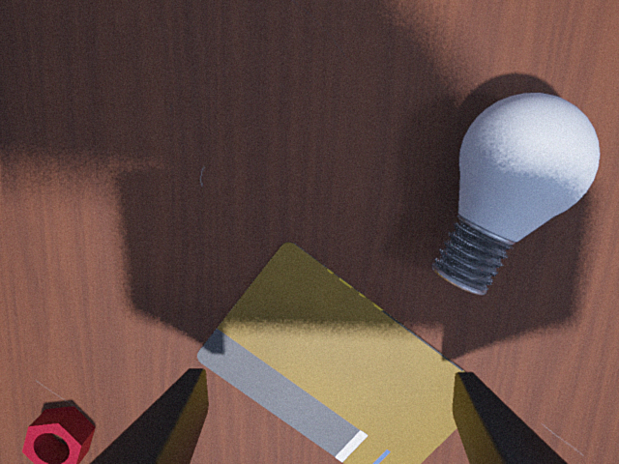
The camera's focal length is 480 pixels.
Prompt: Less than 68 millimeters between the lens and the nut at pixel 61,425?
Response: No.

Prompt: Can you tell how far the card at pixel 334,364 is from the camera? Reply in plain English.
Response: Looks like 162 millimeters.

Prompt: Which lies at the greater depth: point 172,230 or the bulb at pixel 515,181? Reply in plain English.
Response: It's point 172,230.

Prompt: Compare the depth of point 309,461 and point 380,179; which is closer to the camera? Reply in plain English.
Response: Point 380,179 is closer.

